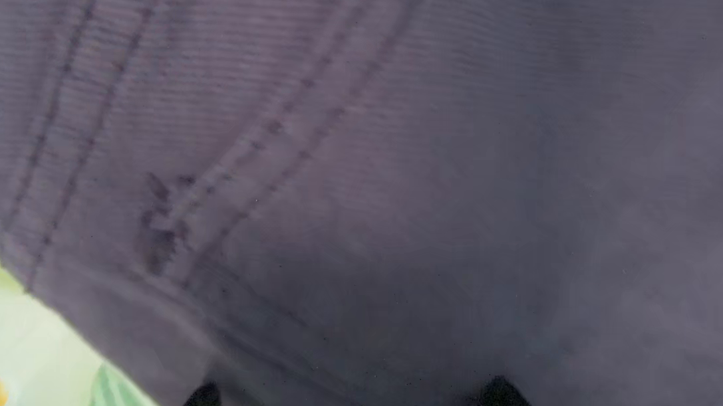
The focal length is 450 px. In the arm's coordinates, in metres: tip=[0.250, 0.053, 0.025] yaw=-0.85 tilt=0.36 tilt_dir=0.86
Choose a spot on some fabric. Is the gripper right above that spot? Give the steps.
Fabric: at (417, 54)
Where the gripper would land: (348, 394)
Gap right in the picture ≈ 0.013 m
Gap up in the picture ≈ 0.066 m
Picture right, in the arm's axes = (cos(yaw), sin(yaw)) = (cos(-0.85), sin(-0.85)) = (0.660, -0.751)
Picture up, in the arm's axes = (-sin(yaw), cos(yaw)) = (0.751, 0.660)
Move = gap right × picture right + gap up × picture up = 0.013 × (0.660, -0.751) + 0.066 × (0.751, 0.660) = (0.058, 0.034) m
Target = tip + move = (0.250, 0.053) + (0.058, 0.034) = (0.308, 0.087) m
Length of the move = √(0.058² + 0.034²) = 0.067 m
Lined up (within 0.02 m)? 0.067 ≥ 0.02, so no
